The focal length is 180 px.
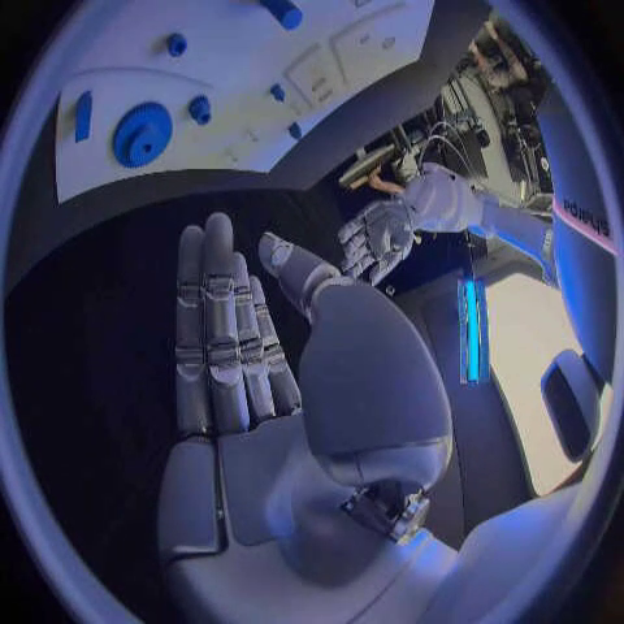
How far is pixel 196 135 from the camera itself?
14.5 cm

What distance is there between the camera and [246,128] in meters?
0.190

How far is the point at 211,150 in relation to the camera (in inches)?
7.25

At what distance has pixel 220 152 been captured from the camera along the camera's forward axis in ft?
0.660
